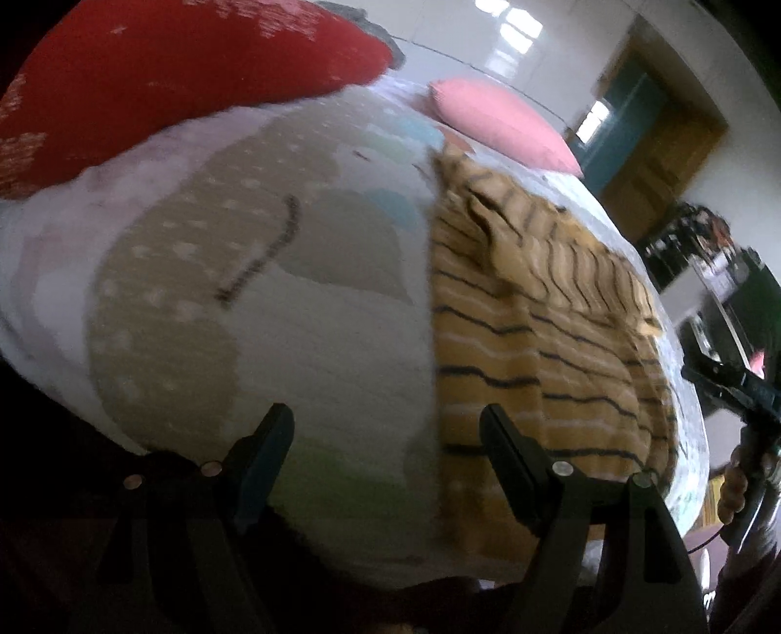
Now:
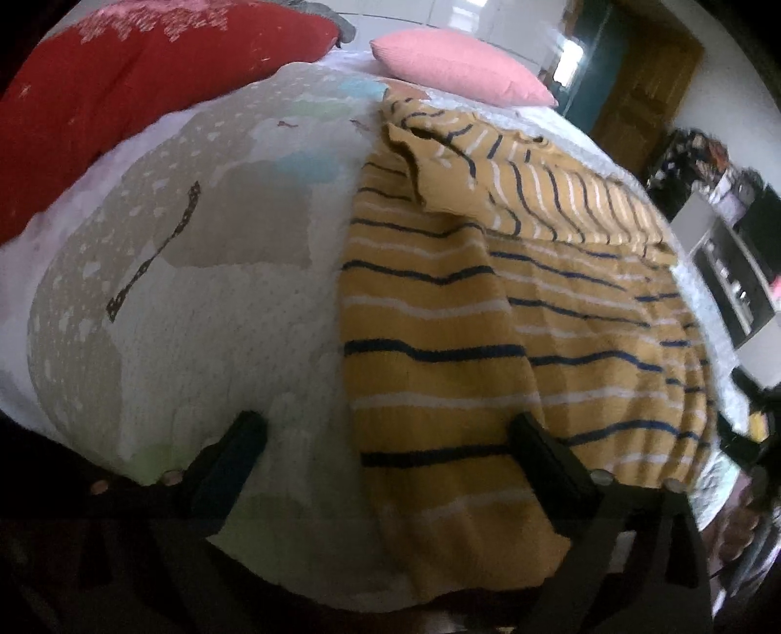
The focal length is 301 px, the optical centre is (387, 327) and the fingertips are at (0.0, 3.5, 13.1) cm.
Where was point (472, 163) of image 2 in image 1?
[520, 236]
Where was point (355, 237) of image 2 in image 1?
[442, 287]
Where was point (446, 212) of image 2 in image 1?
[507, 281]
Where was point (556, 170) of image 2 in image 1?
[577, 248]
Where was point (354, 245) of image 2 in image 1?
[443, 293]
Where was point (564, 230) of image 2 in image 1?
[577, 301]
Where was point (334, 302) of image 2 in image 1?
[429, 334]
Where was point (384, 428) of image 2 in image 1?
[466, 427]
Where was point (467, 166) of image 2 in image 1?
[516, 239]
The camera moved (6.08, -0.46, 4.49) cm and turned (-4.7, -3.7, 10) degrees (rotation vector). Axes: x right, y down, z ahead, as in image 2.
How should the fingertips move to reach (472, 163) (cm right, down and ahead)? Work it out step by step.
In image 1: (520, 236)
Lens distortion: too large to triangulate
Depth ~ 19.5 cm
Right of the camera ~ 6.4 cm
Down from the camera ~ -12.4 cm
Offset = (right, down, depth) - fingertips = (6.4, -12.4, 19.5) - (0.0, 3.5, 13.1) = (6.4, -15.9, 6.4) cm
Between the fingers? no
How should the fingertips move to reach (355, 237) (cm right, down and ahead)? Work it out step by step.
In image 1: (442, 287)
Lens distortion: small
With the camera's turn undone = (442, 287) rotated by (4.7, 3.7, -10) degrees = (453, 250)
Parallax in x = 453 - 355 = 98 px
Pixels from centre = 453 - 387 = 66 px
Depth = (focal length * move right - pixels from centre * move ahead) / parallax = (301 * 6.08 - 66 * 4.49) / 98 = (1830.08 - 296.34) / 98 = 1533.74 / 98 = 15.7 cm
Right of the camera = (x - centre x) * depth / focal length = (355 - 387) * 15.7 / 301 = -1.7 cm
Down from the camera = (y - centre y) * depth / focal length = (237 - 327) * 15.7 / 301 = -4.7 cm
Offset = (right, down, depth) - fingertips = (-1.7, -4.7, 15.7) - (0.0, 3.5, 13.1) = (-1.7, -8.2, 2.6) cm
Between the fingers? no
